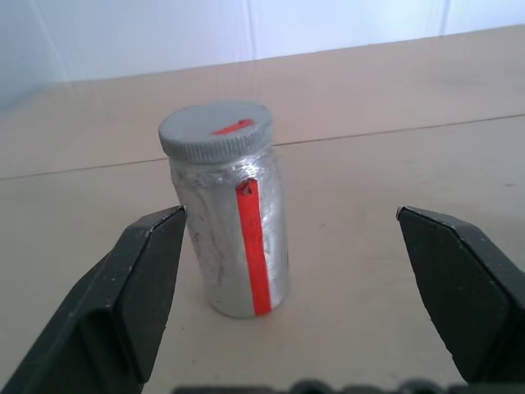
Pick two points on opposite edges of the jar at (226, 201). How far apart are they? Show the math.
True size ≈ 11.3 cm
Edge pixels: (211, 103), (245, 317)
Apparent size = √((245 − 211)² + (317 − 103)²) = 217 px
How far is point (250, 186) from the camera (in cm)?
13.9
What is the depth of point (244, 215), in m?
0.14
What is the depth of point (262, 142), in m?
0.14
